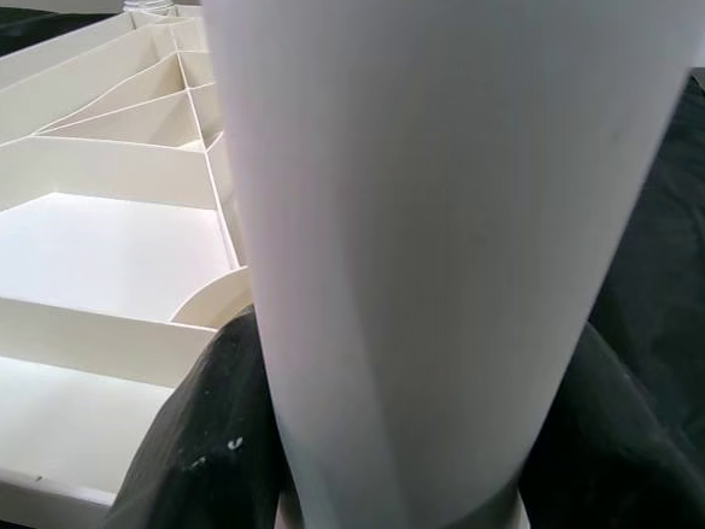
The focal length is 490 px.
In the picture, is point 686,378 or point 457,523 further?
point 686,378

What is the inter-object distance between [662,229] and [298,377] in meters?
0.26

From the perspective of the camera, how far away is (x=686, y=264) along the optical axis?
23.1cm

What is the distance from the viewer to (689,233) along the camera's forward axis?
25.4 centimetres

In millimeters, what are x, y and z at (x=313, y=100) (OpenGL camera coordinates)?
(-4, 17, -50)

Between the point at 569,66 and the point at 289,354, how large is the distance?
42mm

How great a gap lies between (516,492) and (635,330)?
159mm

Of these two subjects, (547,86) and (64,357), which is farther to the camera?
(64,357)

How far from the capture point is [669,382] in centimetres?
17.3

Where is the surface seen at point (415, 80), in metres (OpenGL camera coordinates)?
(0.006, 0.018, -0.047)

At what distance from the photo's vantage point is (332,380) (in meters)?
0.05

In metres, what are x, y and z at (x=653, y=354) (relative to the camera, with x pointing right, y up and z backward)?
(0.113, -0.034, -0.184)

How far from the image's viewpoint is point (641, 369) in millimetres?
178

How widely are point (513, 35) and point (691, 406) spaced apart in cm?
17.0

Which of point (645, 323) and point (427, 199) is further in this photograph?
point (645, 323)

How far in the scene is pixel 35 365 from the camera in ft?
0.56

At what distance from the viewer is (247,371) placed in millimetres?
61

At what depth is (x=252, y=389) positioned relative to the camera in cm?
5.9

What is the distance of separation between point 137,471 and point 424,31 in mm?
58

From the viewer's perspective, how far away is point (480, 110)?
0.05 m
